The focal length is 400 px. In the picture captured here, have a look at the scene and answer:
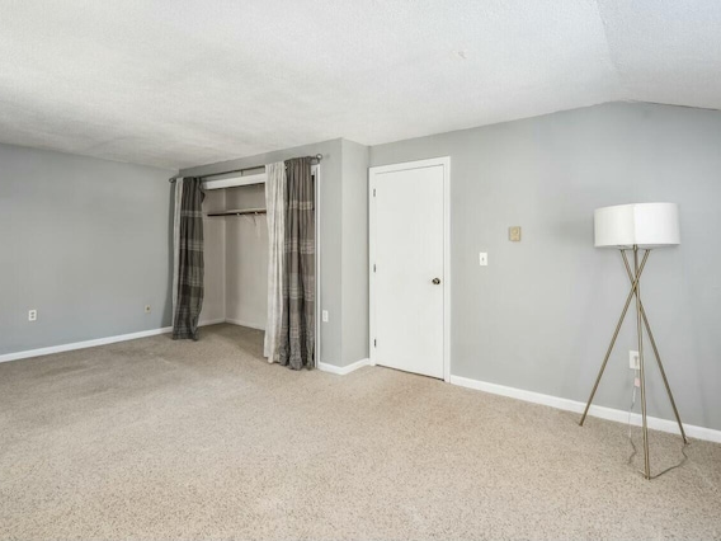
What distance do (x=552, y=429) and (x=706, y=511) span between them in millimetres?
894

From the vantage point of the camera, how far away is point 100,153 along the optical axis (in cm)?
460

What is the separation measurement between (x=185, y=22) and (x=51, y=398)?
10.2ft

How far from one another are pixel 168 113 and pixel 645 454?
13.0 feet

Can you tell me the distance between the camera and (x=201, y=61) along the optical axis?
89.9 inches

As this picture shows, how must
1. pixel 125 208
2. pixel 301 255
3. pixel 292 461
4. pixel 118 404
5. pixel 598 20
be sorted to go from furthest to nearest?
pixel 125 208, pixel 301 255, pixel 118 404, pixel 292 461, pixel 598 20

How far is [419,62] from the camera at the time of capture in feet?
7.42

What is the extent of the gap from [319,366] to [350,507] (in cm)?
218

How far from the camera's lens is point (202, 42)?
2063 millimetres

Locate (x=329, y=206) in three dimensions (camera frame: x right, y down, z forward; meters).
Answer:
(-0.31, -0.64, 3.98)

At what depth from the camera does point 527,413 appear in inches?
119

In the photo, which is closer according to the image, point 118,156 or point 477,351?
point 477,351

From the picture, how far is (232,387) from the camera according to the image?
350 cm

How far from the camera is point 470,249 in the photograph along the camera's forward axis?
3529mm

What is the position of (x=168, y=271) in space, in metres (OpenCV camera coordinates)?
(-2.72, 0.01, 5.63)

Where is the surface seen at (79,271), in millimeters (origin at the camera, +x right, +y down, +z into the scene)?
(-3387, 8, 4788)

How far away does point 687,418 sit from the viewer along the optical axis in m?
2.66

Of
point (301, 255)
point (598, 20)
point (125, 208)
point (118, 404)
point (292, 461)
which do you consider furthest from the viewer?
point (125, 208)

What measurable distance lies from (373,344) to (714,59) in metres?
3.25

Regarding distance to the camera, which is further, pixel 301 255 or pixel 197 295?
pixel 197 295

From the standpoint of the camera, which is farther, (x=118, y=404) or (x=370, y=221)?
(x=370, y=221)

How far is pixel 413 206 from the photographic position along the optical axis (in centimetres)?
384

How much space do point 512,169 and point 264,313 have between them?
3958mm
